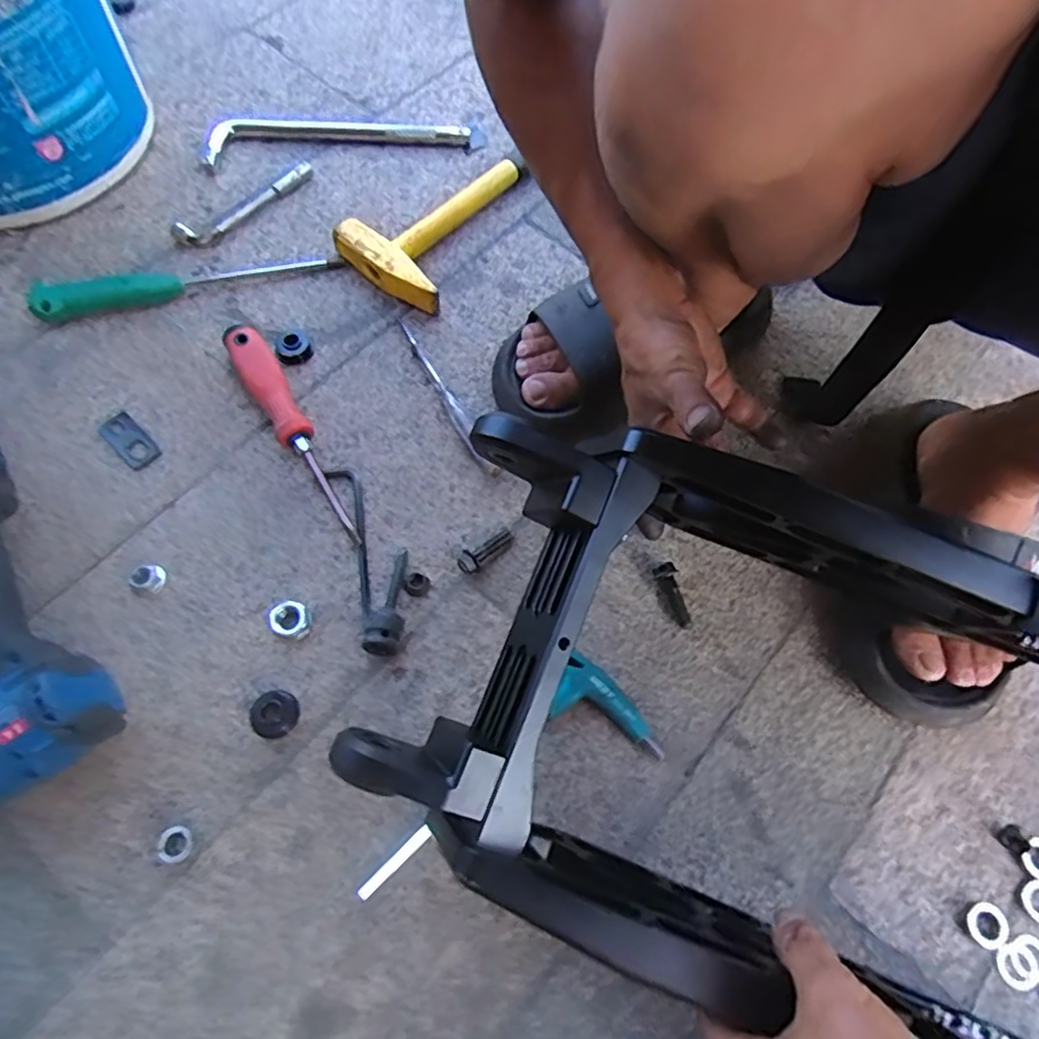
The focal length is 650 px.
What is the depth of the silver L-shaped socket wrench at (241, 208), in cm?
60.0
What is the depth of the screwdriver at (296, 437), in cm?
50.5
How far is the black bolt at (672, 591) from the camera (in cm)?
47.3
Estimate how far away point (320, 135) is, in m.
0.635
